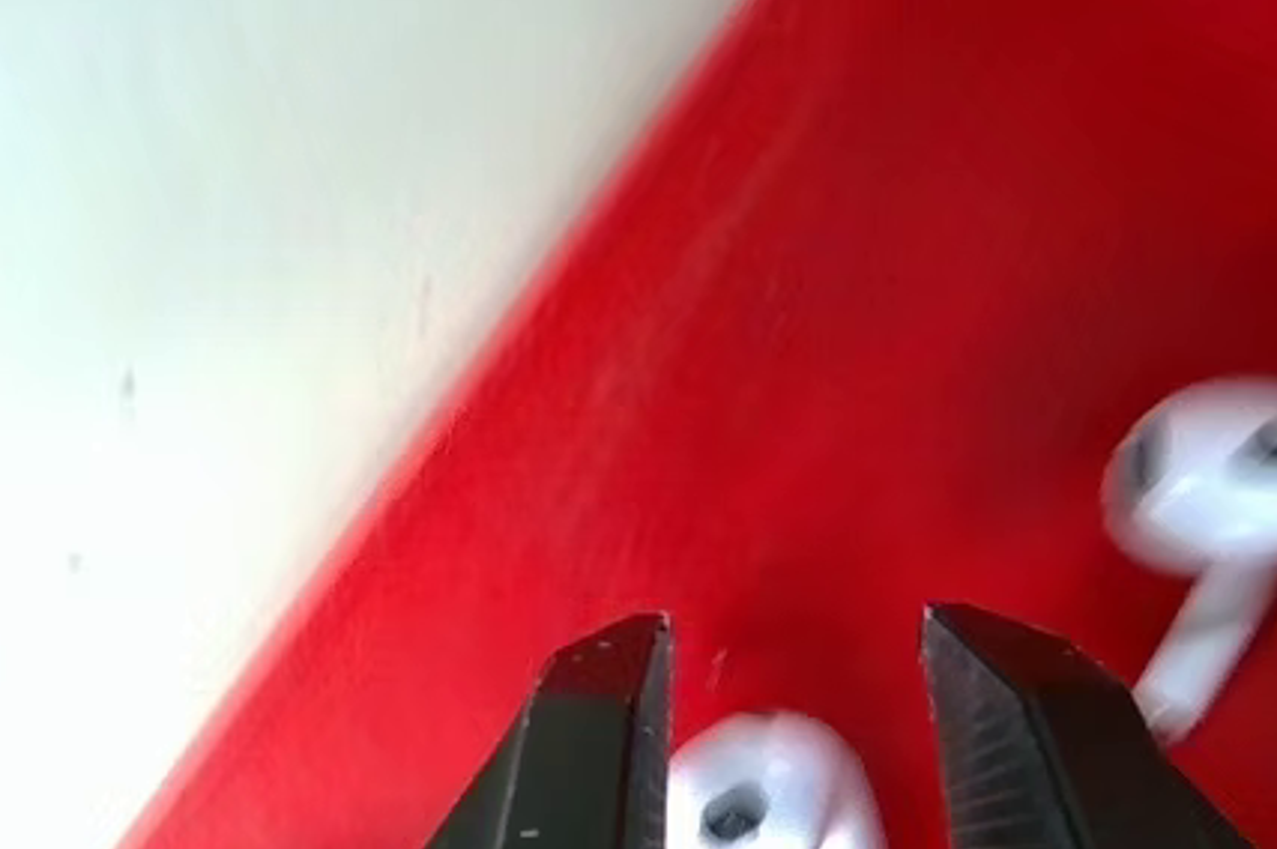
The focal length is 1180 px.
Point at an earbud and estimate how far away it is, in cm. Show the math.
Pixel: (1233, 473)
Opposite edges: (1110, 469), (1275, 588)
Span in pixels = √((1275 − 1110)² + (588 − 469)²) = 203 px
Physical span ≈ 1.9 cm
Depth = focal length × physical span ÷ span in pixels = 1180 × 1.9 ÷ 203 = 11.0 cm
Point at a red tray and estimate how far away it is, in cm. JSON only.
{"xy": [1102, 64], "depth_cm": 10.5}
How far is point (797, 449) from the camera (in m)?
0.114
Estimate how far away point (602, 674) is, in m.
0.081
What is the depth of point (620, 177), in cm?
10.8
